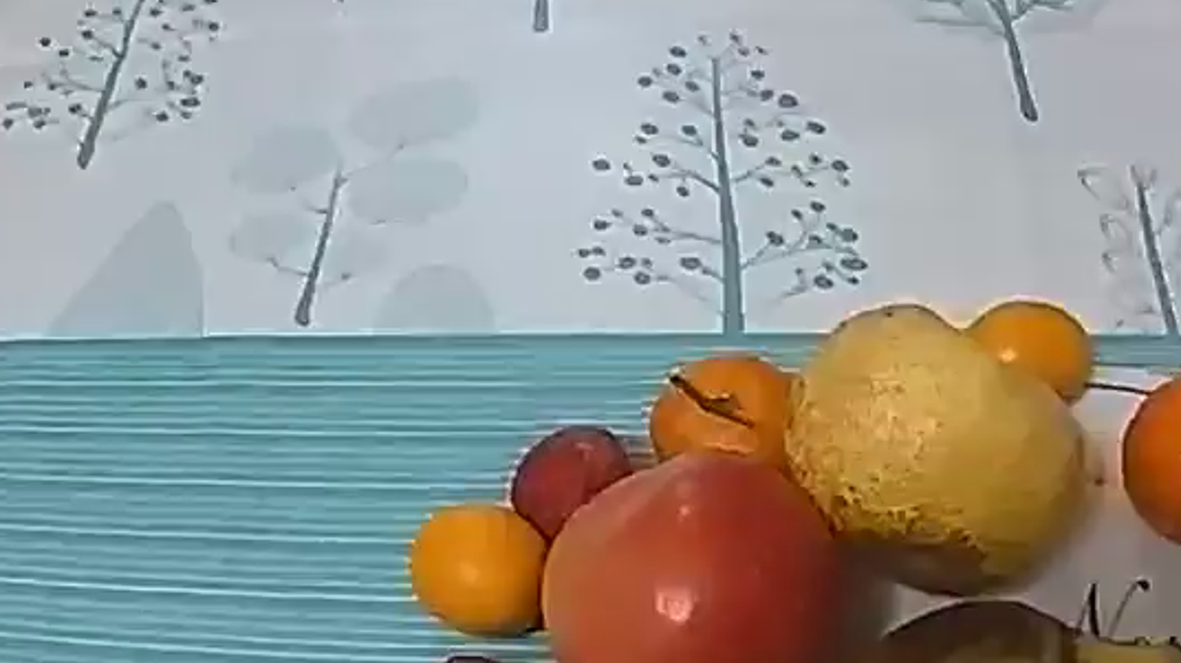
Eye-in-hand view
Prompt: If a loop walks image rows from top to bottom, which of the yellow pear or the red apple does it hit first?
A) the yellow pear
B) the red apple
Response: A

Prompt: Looking from the bottom of the picture upward, is the red apple seen later than the yellow pear?
A) yes
B) no
Response: B

Prompt: Which of the image's two halves, right or left, should you print if you want the yellow pear out of the print?
A) left
B) right
Response: A

Prompt: If I want a cropped picture showing the red apple without the yellow pear, should I cut from the right or left side?
A) left
B) right
Response: B

